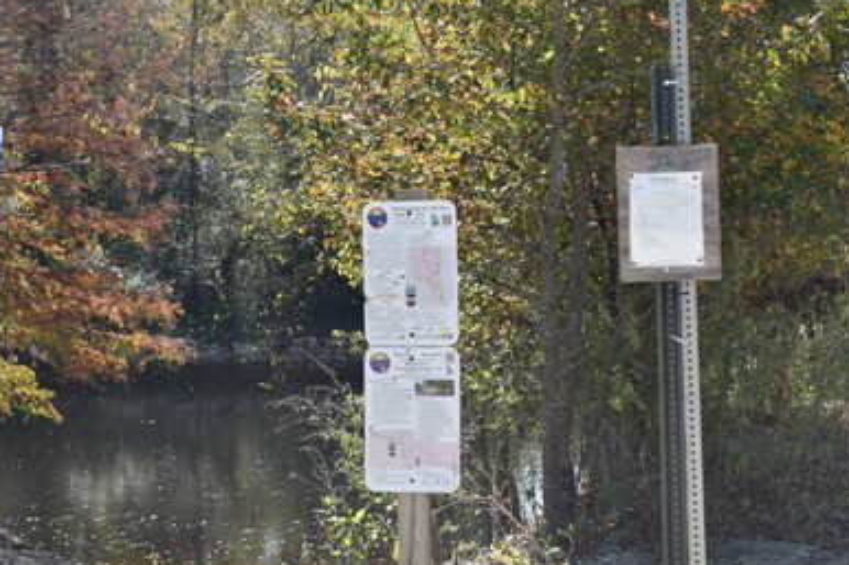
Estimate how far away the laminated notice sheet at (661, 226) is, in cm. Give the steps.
Edges: (666, 171), (666, 269)
True span ≈ 35.1 cm
Apparent span = 269 - 171 = 98 px
Focal length ≈ 1440 px
Distance = focal length * true span / apparent span = 1440 * 35.1 / 98 = 515.8 cm
